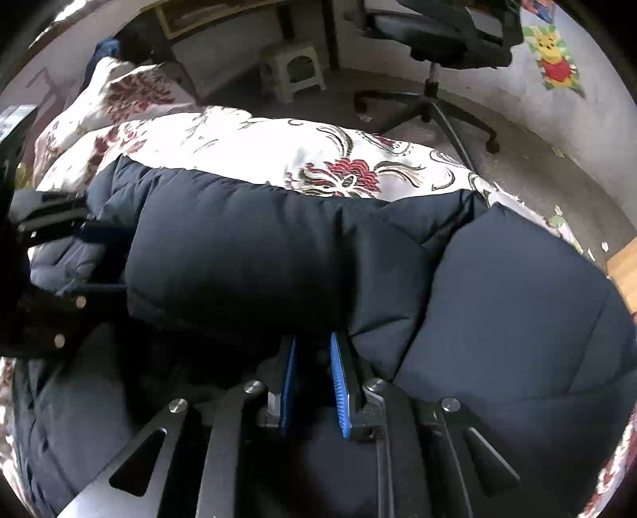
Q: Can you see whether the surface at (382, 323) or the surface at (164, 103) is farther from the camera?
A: The surface at (164, 103)
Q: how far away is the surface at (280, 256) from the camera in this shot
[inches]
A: 4.1 in
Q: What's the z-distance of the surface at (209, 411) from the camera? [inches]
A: 2.7 in
